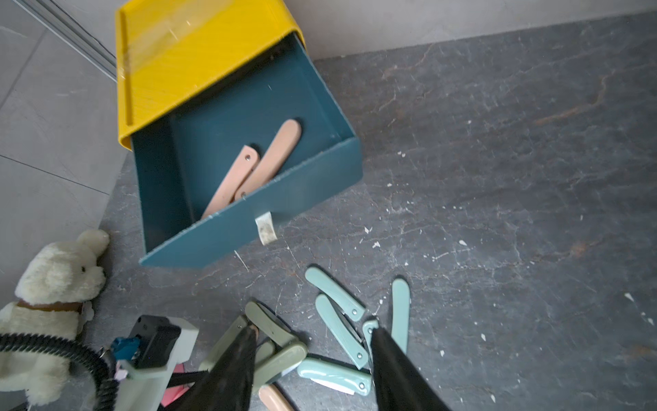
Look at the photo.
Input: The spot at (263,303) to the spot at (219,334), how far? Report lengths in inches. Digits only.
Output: 3.3
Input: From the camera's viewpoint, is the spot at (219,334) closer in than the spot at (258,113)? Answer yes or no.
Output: No.
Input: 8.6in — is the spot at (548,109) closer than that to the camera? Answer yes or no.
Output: No.
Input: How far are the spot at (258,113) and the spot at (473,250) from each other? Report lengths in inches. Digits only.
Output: 12.4
